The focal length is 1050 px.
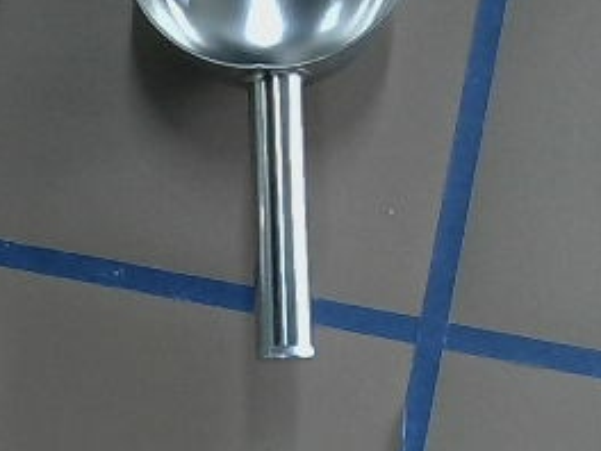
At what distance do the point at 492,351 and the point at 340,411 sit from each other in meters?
0.060

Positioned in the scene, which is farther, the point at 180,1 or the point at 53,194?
the point at 53,194

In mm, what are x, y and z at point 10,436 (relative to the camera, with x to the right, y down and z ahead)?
(-108, 78, 385)

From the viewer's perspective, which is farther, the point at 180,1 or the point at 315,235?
the point at 315,235

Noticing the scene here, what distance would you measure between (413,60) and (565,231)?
0.084 m

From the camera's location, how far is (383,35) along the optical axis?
397 millimetres

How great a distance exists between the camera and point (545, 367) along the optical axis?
0.386 meters

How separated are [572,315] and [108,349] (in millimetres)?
171

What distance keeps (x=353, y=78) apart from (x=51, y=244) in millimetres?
129

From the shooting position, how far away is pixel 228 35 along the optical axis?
0.367 m

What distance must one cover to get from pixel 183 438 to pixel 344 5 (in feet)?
0.545

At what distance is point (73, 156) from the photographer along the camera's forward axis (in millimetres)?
394

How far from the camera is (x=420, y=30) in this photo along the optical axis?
39.7 centimetres

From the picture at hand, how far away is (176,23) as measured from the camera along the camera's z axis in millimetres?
361

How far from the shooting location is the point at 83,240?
39.1cm

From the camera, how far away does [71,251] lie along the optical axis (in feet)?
1.283

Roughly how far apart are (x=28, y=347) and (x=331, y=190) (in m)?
0.127

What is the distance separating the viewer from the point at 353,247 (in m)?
0.390

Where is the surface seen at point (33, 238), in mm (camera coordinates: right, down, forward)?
(-101, 5, 392)

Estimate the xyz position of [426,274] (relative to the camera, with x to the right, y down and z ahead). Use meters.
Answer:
(0.046, 0.018, 0.389)
